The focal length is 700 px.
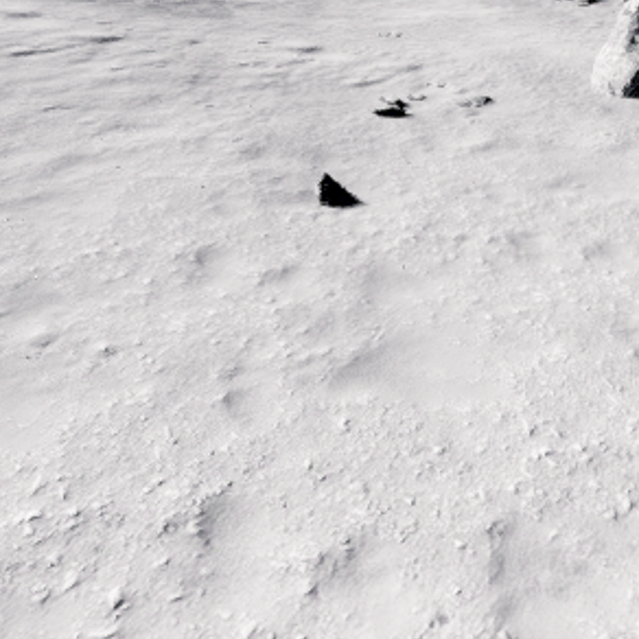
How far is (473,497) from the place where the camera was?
5.74 metres

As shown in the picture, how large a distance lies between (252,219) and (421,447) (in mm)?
4822

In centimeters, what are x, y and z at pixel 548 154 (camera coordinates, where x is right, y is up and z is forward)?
(416, 302, 1221)

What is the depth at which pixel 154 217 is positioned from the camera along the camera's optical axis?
32.6ft

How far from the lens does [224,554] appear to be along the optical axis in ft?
17.8

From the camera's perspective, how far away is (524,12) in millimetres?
27321

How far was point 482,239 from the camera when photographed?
9479mm

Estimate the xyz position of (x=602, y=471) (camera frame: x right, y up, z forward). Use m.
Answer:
(2.38, -1.24, 5.89)

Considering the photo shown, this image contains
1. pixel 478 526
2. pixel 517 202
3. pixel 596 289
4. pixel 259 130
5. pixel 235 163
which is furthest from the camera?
pixel 259 130

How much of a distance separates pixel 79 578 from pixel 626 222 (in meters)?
8.19

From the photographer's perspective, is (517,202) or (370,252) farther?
(517,202)

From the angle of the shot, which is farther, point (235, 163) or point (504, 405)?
point (235, 163)

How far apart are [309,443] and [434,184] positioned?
6.07 meters

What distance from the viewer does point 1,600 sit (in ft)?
17.1

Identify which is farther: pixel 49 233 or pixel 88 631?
pixel 49 233

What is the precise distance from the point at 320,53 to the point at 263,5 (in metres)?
7.19

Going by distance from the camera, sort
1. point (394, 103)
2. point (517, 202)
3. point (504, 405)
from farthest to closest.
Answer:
point (394, 103)
point (517, 202)
point (504, 405)

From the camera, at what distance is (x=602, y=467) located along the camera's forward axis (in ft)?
19.5

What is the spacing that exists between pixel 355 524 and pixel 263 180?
6846 mm

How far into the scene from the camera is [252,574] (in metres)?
5.27

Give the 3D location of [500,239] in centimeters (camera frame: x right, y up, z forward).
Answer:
(250, 113, 946)

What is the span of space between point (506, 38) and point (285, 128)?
485 inches

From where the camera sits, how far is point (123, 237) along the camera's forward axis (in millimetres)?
9434
